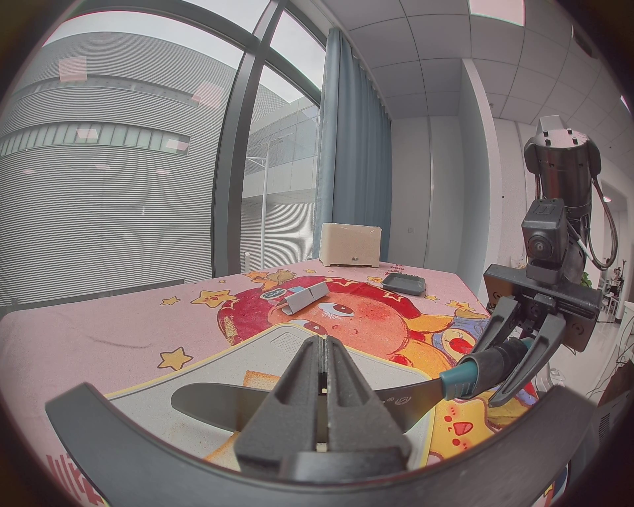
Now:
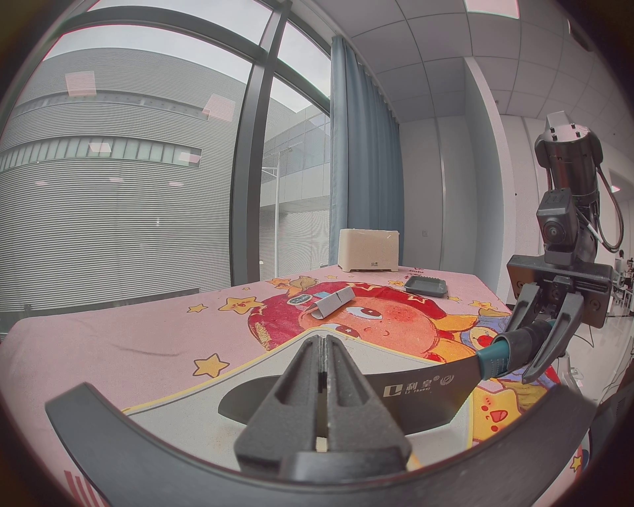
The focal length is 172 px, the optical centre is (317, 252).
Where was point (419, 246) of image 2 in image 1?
[405, 242]
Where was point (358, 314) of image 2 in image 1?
[330, 310]
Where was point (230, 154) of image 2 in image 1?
[214, 143]
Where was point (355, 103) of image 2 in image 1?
[347, 96]
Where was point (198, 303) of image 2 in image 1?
[172, 295]
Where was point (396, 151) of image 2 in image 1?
[387, 146]
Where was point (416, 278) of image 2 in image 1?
[395, 275]
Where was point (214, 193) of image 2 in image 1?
[199, 182]
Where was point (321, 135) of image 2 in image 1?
[313, 127]
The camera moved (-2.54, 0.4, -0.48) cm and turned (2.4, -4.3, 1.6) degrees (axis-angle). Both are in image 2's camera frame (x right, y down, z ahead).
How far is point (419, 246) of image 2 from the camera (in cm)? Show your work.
Same point in image 1: (405, 242)
Lens distortion: too large to triangulate
Depth by eye ≈ 244.7 cm
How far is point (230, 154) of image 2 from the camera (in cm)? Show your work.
Same point in image 1: (214, 143)
Lens distortion: too large to triangulate
Depth by eye ≈ 74.3 cm
